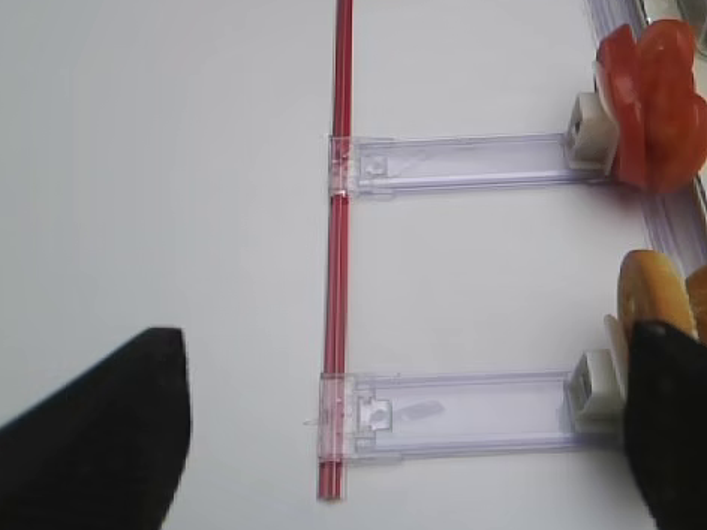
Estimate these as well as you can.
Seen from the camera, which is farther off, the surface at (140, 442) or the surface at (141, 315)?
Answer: the surface at (141, 315)
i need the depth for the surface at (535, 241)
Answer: 37.7 cm
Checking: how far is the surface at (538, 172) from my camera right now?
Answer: 39.8 cm
